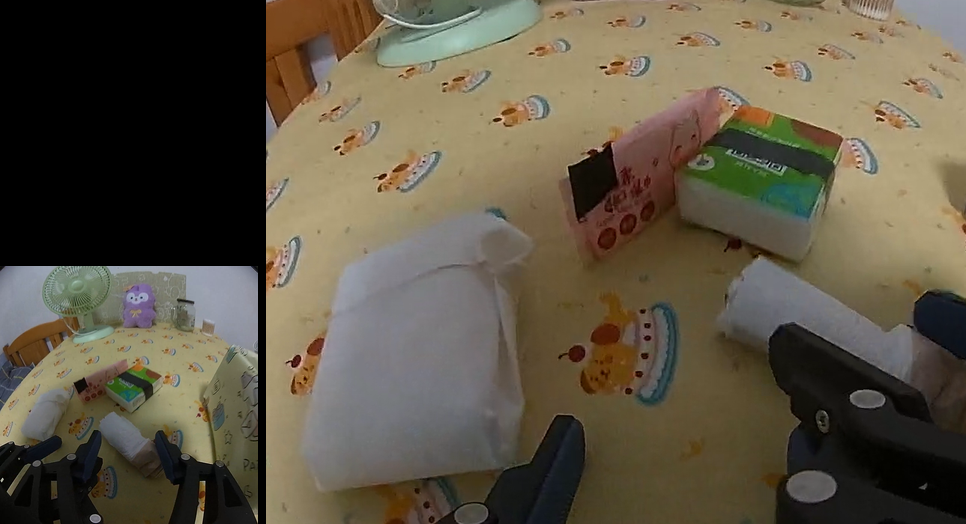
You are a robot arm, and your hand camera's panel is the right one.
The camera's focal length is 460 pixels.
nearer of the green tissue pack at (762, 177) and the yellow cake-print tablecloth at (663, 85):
The green tissue pack.
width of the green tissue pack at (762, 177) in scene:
0.05 meters.
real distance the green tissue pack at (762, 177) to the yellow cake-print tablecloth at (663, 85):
0.14 meters.
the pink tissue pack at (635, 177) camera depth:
0.16 meters.
